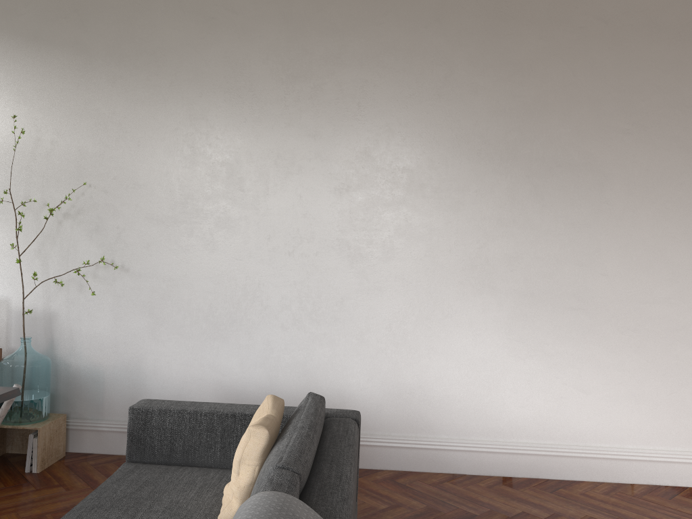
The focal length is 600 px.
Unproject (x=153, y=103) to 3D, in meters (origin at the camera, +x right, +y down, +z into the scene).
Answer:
(-1.36, -1.19, 4.24)

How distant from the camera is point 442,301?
4191mm

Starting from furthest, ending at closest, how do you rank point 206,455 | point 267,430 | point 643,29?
1. point 643,29
2. point 206,455
3. point 267,430

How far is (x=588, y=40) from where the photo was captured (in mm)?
4099

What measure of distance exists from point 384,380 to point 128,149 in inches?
96.3

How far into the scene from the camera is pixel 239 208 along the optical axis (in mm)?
4234

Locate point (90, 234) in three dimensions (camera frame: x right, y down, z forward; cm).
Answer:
(-182, -27, 428)

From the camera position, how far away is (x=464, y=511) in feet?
11.7

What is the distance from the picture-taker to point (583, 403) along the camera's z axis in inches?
164

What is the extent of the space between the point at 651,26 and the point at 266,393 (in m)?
3.67

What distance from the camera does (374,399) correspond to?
4.23 metres

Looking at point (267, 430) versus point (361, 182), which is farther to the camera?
point (361, 182)

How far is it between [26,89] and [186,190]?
136 cm

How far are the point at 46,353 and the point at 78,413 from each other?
49 centimetres

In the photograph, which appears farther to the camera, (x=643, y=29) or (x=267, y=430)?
(x=643, y=29)

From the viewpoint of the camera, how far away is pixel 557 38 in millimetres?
4108

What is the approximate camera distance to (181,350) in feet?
14.0

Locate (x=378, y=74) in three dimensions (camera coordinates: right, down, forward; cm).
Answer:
(23, -138, 417)

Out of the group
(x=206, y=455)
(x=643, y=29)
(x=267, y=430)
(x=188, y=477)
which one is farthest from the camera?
(x=643, y=29)

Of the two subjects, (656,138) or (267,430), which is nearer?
(267,430)

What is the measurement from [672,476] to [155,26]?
15.7 ft

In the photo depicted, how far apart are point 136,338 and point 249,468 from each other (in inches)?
86.4

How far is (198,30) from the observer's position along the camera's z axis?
166 inches
